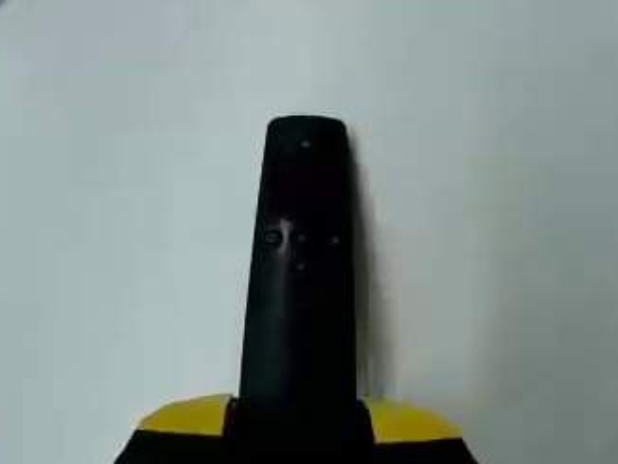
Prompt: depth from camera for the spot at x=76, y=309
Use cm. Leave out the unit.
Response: 18.7

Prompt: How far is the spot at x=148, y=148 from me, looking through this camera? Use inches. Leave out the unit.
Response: 8.1

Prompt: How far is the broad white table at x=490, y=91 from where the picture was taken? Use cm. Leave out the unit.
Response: 18.6

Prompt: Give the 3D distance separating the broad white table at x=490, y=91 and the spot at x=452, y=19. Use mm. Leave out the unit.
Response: 55

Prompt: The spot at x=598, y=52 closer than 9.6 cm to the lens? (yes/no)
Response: No.

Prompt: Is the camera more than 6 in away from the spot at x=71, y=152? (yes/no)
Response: Yes.

